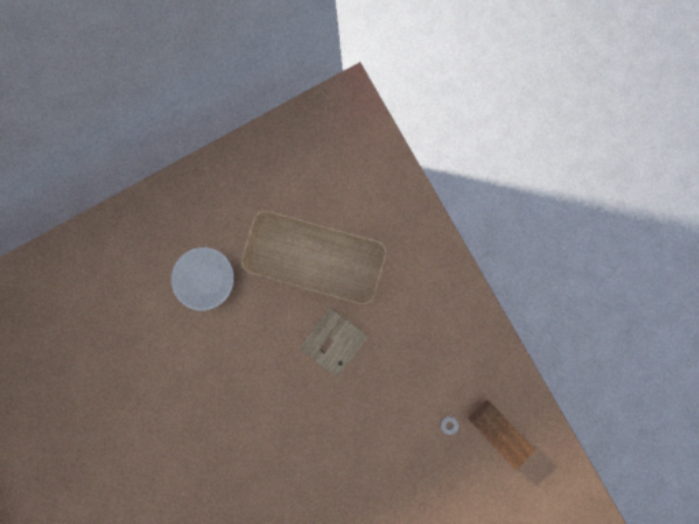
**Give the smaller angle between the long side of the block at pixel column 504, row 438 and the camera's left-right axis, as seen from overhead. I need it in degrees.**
roughly 47°

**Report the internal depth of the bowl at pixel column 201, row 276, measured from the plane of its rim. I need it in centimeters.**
roughly 3.0 cm

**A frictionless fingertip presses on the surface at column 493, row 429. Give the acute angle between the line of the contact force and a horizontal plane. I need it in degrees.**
roughly 90°

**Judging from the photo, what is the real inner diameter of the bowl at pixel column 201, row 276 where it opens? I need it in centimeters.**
roughly 9.6 cm

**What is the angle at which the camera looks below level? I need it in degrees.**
roughly 85°

